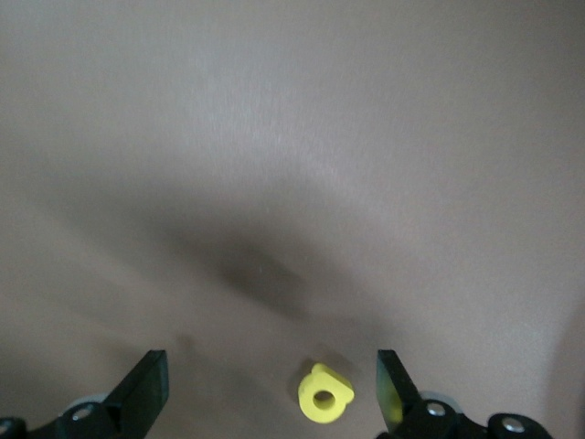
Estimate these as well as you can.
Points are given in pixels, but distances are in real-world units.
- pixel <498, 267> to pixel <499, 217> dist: 0.03 m
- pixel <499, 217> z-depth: 0.18 m
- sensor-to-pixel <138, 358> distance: 0.18 m
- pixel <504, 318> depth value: 0.19 m
